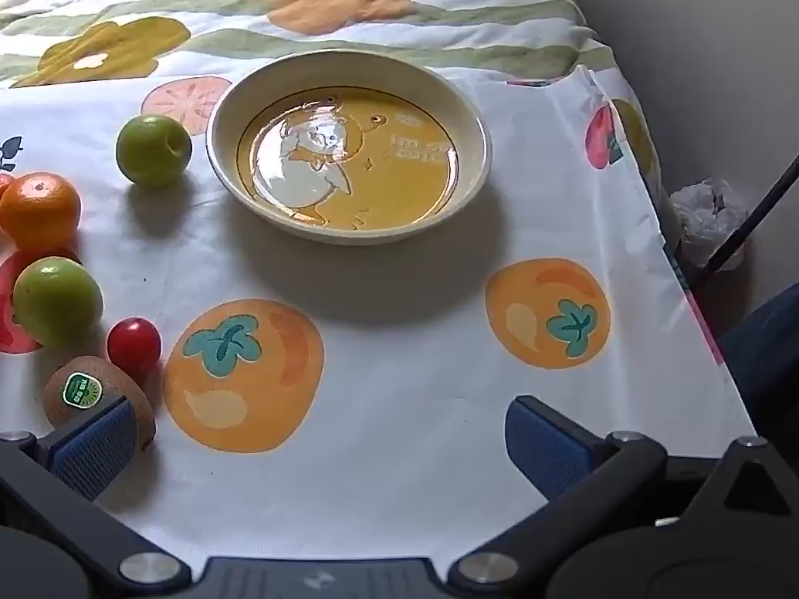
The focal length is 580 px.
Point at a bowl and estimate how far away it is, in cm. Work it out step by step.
Location: (340, 147)
Edge pixels: (207, 131), (489, 163)
Size in pixels = √((489 − 207)² + (163 − 131)²) = 284 px
Physical size ≈ 19.7 cm
Distance from the camera = focal length × physical size ÷ size in pixels = 580 × 19.7 ÷ 284 = 40.2 cm
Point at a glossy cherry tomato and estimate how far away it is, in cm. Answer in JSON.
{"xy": [135, 345], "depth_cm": 30.7}
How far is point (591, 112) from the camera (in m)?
0.444
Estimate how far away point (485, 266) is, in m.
0.370
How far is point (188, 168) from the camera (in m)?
0.418
